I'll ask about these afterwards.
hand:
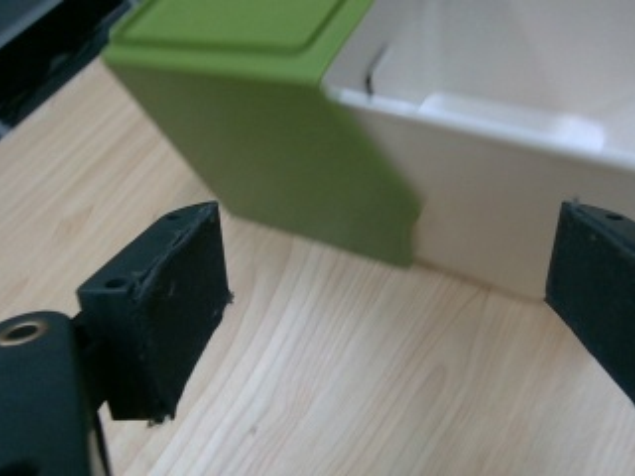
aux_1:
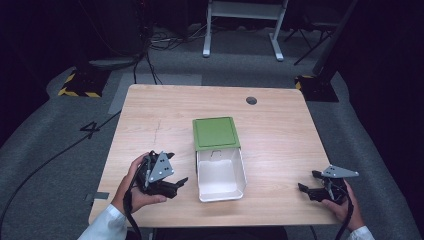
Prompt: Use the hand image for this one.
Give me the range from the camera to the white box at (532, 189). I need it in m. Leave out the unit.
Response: 0.157

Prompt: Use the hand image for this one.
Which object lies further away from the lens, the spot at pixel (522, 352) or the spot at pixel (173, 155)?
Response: spot at pixel (173, 155)

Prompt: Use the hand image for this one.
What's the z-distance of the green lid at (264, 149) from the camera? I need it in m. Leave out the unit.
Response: 0.221

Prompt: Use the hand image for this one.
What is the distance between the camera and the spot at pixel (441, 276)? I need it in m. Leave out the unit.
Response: 0.237

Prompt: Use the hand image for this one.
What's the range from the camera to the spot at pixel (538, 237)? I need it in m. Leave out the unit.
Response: 0.177

